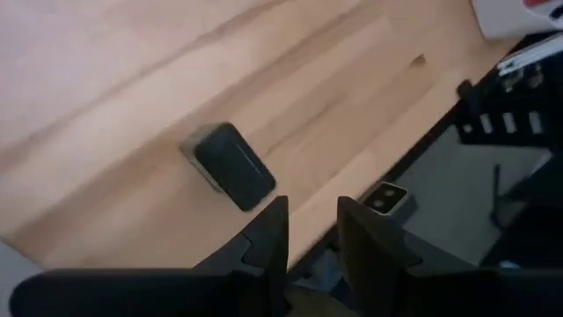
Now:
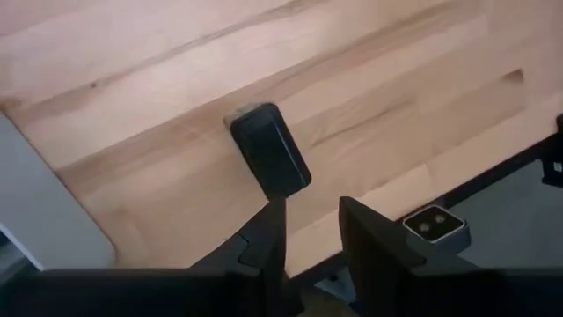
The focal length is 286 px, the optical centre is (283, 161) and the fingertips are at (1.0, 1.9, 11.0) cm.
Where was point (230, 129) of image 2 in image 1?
[194, 152]
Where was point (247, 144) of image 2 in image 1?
[212, 164]
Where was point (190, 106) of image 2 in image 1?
[143, 138]
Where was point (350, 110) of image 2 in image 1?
[295, 113]
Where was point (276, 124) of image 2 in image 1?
[236, 140]
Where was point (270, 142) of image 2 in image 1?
[234, 157]
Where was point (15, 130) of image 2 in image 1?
out of view
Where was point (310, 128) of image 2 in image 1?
[263, 137]
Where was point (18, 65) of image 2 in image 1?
out of view
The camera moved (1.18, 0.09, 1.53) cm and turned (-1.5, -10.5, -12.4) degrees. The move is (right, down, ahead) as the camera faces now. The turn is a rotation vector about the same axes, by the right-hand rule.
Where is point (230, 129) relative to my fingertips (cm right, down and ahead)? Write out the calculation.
In image 1: (194, 152)
Lens distortion: small
Corrected for the turn = (194, 152) rotated by (1.5, 10.5, 12.4) degrees = (253, 132)
Shift in x = 253 − 230 = 23 px
Pixels from centre = 253 − 283 = -30 px
Depth = (focal length × move right − pixels from centre × move ahead) ÷ shift = (286 × 1.18 − (-30) × 1.53) ÷ 23 = (337.48 − (-45.9)) ÷ 23 = 383.38 ÷ 23 = 16.7 cm
Right of the camera = (x − centre x) × depth ÷ focal length = (230 − 283) × 16.7 ÷ 286 = -3.1 cm
Down from the camera = (y − centre y) × depth ÷ focal length = (129 − 161) × 16.7 ÷ 286 = -1.9 cm
From the fingertips = (right, down, depth) − fingertips = (-3.1, -1.9, 16.7) − (1.0, 1.9, 11.0) = (-4.1, -3.8, 5.7) cm
Between the fingers? no
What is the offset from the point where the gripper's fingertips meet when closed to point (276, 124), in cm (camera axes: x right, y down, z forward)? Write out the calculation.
In image 1: (236, 140)
Lens distortion: small
Corrected for the turn = (236, 140) rotated by (1.5, 10.5, 12.4) degrees = (295, 129)
Shift in x = 295 − 276 = 19 px
Pixels from centre = 295 − 283 = 12 px
Depth = (focal length × move right − pixels from centre × move ahead) ÷ shift = (286 × 1.18 − 12 × 1.53) ÷ 19 = (337.48 − 18.36) ÷ 19 = 319.12 ÷ 19 = 16.8 cm
Right of the camera = (x − centre x) × depth ÷ focal length = (276 − 283) × 16.8 ÷ 286 = -0.4 cm
Down from the camera = (y − centre y) × depth ÷ focal length = (124 − 161) × 16.8 ÷ 286 = -2.2 cm
From the fingertips = (right, down, depth) − fingertips = (-0.4, -2.2, 16.8) − (1.0, 1.9, 11.0) = (-1.4, -4.1, 5.8) cm
Between the fingers? no
